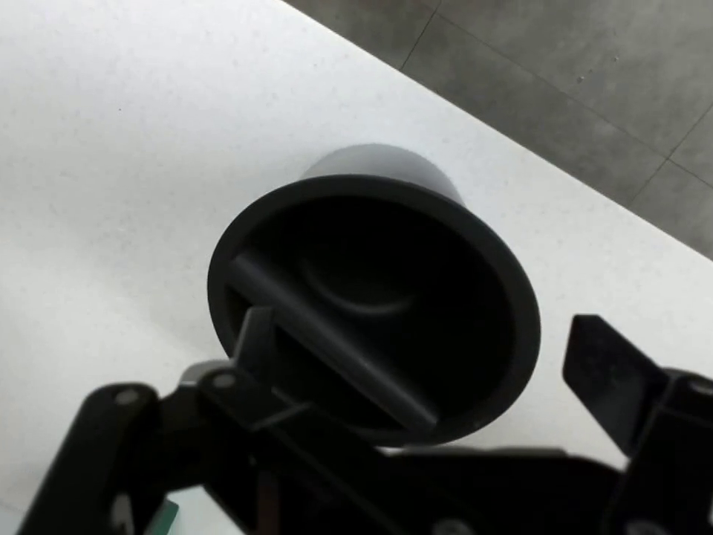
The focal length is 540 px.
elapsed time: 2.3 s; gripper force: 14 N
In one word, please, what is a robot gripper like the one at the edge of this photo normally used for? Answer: Grasping
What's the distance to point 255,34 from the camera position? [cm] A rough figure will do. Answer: 38cm
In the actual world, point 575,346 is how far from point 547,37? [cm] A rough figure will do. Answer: 119cm
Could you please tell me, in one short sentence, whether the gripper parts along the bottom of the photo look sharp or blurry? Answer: They look somewhat blurry.
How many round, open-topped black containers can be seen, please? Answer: Just one
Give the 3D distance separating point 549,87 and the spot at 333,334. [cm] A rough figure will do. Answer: 110cm
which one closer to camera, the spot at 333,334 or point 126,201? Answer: the spot at 333,334
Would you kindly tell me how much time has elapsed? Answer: The elapsed time is 2.3 s.
